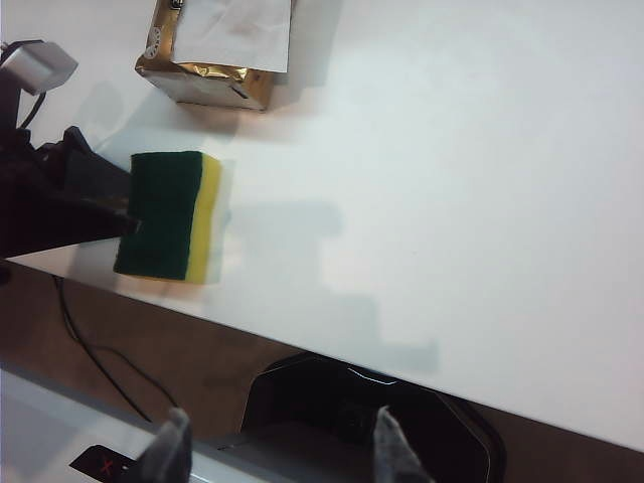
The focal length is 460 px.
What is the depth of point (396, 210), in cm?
32.4
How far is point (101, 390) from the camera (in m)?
1.500
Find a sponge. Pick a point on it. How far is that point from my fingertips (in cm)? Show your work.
Where the fingertips would meet: at (285, 418), depth ≈ 9.6 cm
Sponge: at (175, 185), depth ≈ 36.8 cm
Forward = object depth − fingertip depth = 36.8 − 9.6 = 27.2 cm
Right of the fingertips ≈ -11.3 cm
Down from the fingertips ≈ -8.1 cm
Straight-line distance = √(forward² + right² + down²) = √(27.2² + (-11.3)² + (-8.1)²) = 30.5 cm
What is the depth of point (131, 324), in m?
1.491
